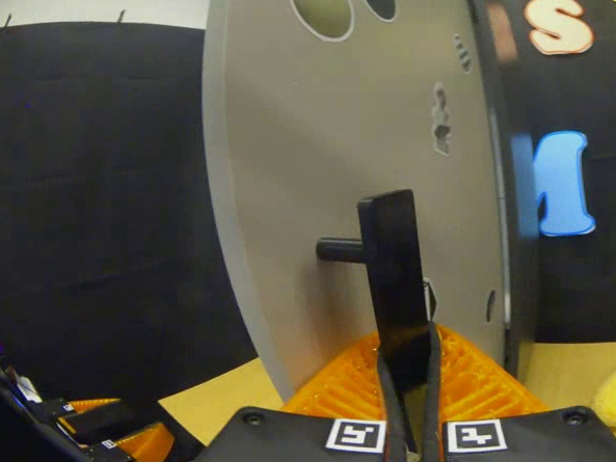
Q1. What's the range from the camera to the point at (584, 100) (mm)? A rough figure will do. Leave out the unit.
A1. 213

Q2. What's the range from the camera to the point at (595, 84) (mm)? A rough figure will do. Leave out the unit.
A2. 200

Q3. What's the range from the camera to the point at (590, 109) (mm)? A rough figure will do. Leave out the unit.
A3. 211

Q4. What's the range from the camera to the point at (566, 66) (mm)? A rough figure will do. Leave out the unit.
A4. 215

